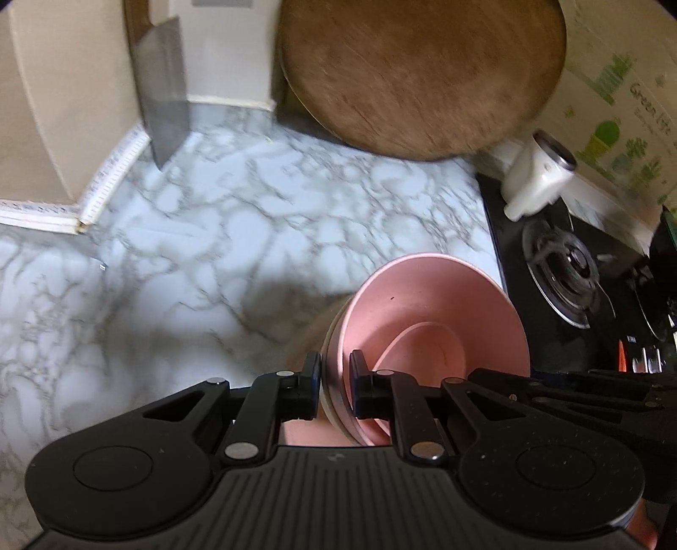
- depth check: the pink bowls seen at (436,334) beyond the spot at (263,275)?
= No.
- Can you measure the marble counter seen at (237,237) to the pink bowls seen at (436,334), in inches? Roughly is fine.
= 10
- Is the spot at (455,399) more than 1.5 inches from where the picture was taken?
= Yes.
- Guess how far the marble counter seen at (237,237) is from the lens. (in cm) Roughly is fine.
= 34
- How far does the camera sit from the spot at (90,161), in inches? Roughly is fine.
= 9
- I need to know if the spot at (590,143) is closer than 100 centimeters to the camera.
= Yes.
